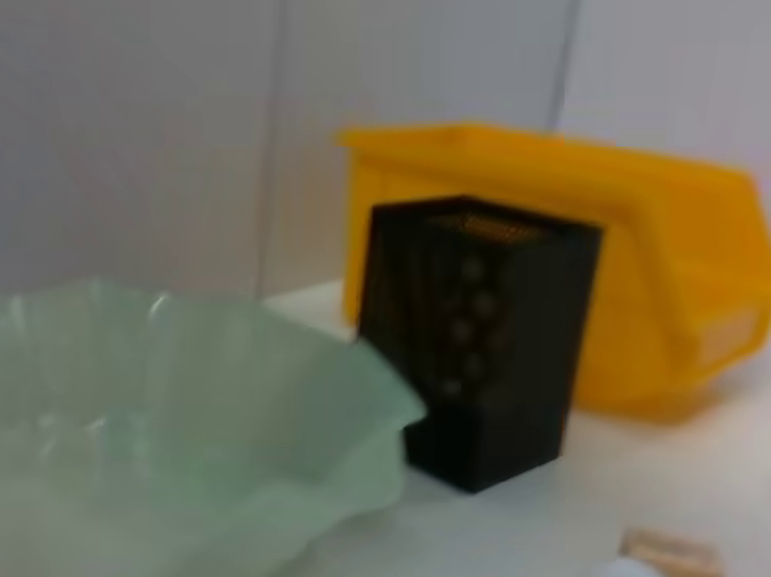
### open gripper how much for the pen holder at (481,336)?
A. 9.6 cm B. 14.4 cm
A

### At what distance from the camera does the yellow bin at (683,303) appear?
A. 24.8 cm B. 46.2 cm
B

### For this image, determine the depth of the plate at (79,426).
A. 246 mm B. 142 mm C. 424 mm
C

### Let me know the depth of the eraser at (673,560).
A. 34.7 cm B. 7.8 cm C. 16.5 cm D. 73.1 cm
A

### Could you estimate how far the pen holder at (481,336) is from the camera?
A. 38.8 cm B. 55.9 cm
A

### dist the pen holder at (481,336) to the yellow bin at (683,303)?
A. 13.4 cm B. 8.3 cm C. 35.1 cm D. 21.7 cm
A

